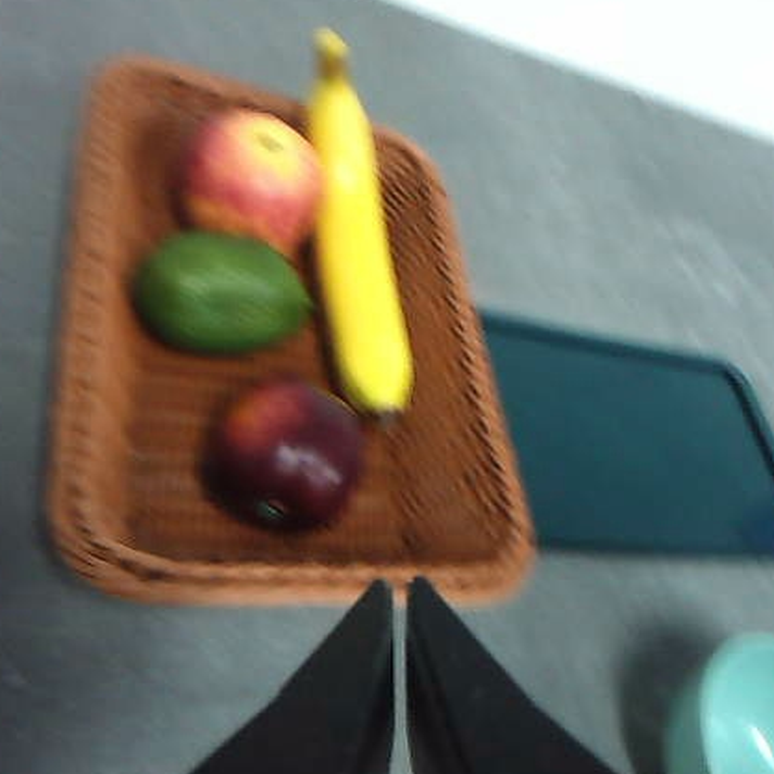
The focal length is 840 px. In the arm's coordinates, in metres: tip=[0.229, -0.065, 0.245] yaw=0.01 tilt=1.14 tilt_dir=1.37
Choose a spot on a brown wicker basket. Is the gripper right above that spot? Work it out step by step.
Brown wicker basket: at (130, 439)
Going straight down, the gripper lands: below the image
Error right in the image: about -0.039 m
Error up in the image: about 0.169 m
Image right, in the arm's axes = (cos(yaw), sin(yaw)) = (cos(0.01), sin(0.01)) = (1.000, 0.010)
Image up, in the arm's axes = (-sin(yaw), cos(yaw)) = (-0.010, 1.000)
Move = error right * image right + error up * image up = -0.039 * (1.000, 0.010) + 0.169 * (-0.010, 1.000) = (-0.041, 0.169) m
New position = tip + move = (0.229, -0.065) + (-0.041, 0.169) = (0.188, 0.104) m
Length of the move = sqrt((-0.041)^2 + 0.169^2) = 0.174 m
Lined up (within 0.02 m)? 0.174 >= 0.02, so no
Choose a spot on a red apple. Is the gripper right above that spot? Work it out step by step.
Red apple: at (249, 174)
Going straight down, the gripper lands: below the image
Error right in the image: about -0.021 m
Error up in the image: about 0.284 m
Image right, in the arm's axes = (cos(yaw), sin(yaw)) = (cos(0.01), sin(0.01)) = (1.000, 0.010)
Image up, in the arm's axes = (-sin(yaw), cos(yaw)) = (-0.010, 1.000)
Move = error right * image right + error up * image up = -0.021 * (1.000, 0.010) + 0.284 * (-0.010, 1.000) = (-0.024, 0.284) m
New position = tip + move = (0.229, -0.065) + (-0.024, 0.284) = (0.205, 0.219) m
Length of the move = sqrt((-0.024)^2 + 0.284^2) = 0.285 m
Lined up (within 0.02 m)? 0.285 >= 0.02, so no
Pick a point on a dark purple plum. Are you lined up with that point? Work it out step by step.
Dark purple plum: at (286, 450)
Going straight down, the gripper lands: below the image
Error right in the image: about 0.019 m
Error up in the image: about 0.151 m
Image right, in the arm's axes = (cos(yaw), sin(yaw)) = (cos(0.01), sin(0.01)) = (1.000, 0.010)
Image up, in the arm's axes = (-sin(yaw), cos(yaw)) = (-0.010, 1.000)
Move = error right * image right + error up * image up = 0.019 * (1.000, 0.010) + 0.151 * (-0.010, 1.000) = (0.017, 0.151) m
New position = tip + move = (0.229, -0.065) + (0.017, 0.151) = (0.246, 0.086) m
Length of the move = sqrt(0.017^2 + 0.151^2) = 0.152 m
Lined up (within 0.02 m)? 0.152 >= 0.02, so no
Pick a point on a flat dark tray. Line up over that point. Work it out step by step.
Flat dark tray: at (637, 447)
Going straight down, the gripper lands: below the image
Error right in the image: about 0.256 m
Error up in the image: about 0.271 m
Image right, in the arm's axes = (cos(yaw), sin(yaw)) = (cos(0.01), sin(0.01)) = (1.000, 0.010)
Image up, in the arm's axes = (-sin(yaw), cos(yaw)) = (-0.010, 1.000)
Move = error right * image right + error up * image up = 0.256 * (1.000, 0.010) + 0.271 * (-0.010, 1.000) = (0.253, 0.274) m
New position = tip + move = (0.229, -0.065) + (0.253, 0.274) = (0.482, 0.209) m
Length of the move = sqrt(0.253^2 + 0.274^2) = 0.373 m
Lined up to begin with (within 0.02 m)? 0.373 >= 0.02, so no
